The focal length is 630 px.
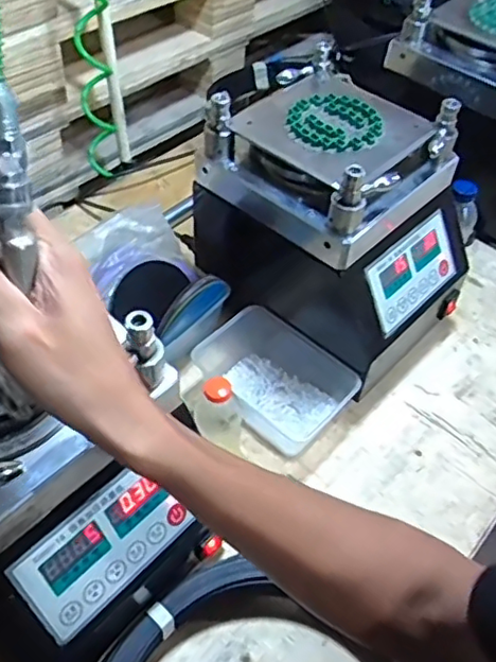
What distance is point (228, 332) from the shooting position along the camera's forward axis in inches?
31.67

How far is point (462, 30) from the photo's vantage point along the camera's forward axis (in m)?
0.879

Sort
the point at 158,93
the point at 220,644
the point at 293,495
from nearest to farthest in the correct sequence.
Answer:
the point at 293,495 → the point at 220,644 → the point at 158,93

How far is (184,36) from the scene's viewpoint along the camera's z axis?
4.076 feet

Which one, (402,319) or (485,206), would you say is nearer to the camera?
(402,319)

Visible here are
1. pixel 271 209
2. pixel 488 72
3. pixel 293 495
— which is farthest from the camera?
pixel 488 72

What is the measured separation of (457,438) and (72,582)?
0.482 metres

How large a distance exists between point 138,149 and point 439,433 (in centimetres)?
81.4

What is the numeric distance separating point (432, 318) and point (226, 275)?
0.281m

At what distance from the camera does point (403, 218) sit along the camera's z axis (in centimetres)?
78.0

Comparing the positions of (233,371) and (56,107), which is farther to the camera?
(56,107)

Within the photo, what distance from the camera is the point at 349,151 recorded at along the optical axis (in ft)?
2.162

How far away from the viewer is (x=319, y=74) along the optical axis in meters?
0.766

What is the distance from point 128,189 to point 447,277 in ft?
1.757

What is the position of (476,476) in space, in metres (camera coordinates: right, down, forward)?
(0.264, 0.168, 0.726)

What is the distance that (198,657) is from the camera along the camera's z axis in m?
0.583

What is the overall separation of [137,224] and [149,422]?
0.493 metres

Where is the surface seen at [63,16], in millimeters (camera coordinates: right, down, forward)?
(-272, -463, 920)

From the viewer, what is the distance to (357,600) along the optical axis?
37.7 cm

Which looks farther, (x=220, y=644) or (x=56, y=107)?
(x=56, y=107)

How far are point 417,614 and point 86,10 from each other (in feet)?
3.051

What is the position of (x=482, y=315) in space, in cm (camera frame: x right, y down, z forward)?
(33.5, -2.2, 89.7)

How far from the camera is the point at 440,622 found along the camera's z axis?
379 mm
